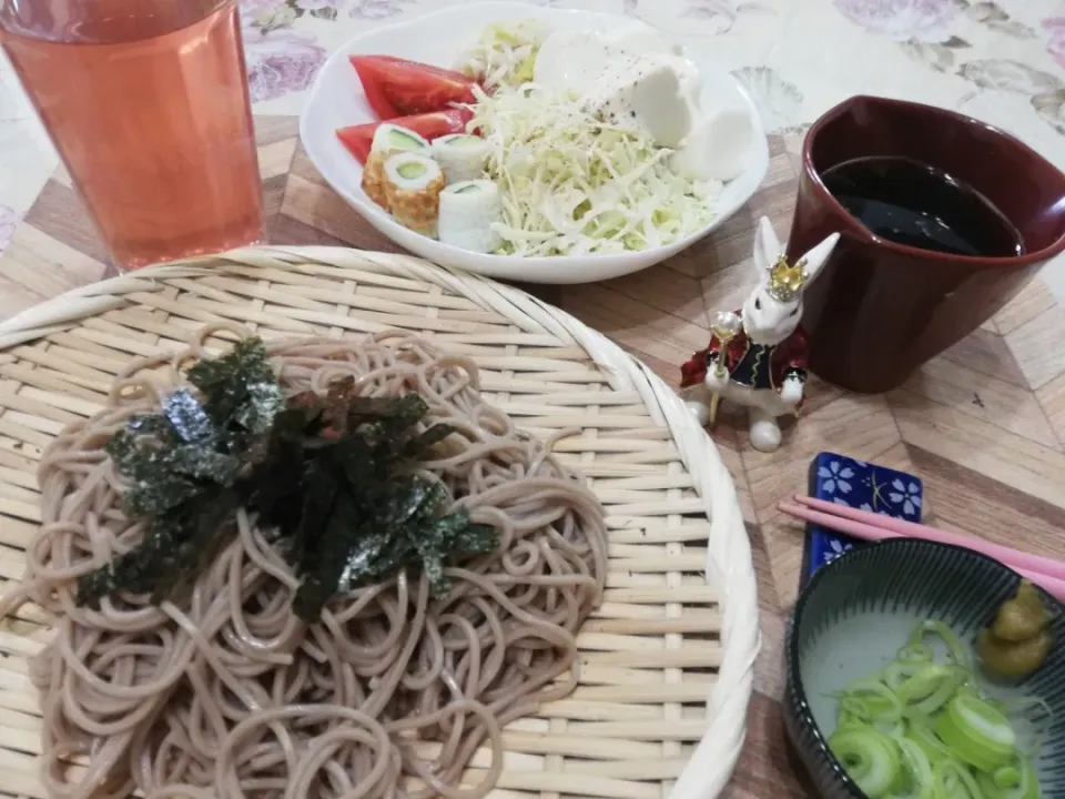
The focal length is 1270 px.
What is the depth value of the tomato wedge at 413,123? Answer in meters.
0.508 meters
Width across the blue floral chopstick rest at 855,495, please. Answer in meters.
0.032 meters
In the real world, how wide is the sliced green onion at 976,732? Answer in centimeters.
1.7 centimeters
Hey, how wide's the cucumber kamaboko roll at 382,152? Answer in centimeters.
2.2 centimeters
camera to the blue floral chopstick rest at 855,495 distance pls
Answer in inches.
16.3 inches
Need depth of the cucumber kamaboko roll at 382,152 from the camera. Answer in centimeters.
47.8 centimeters
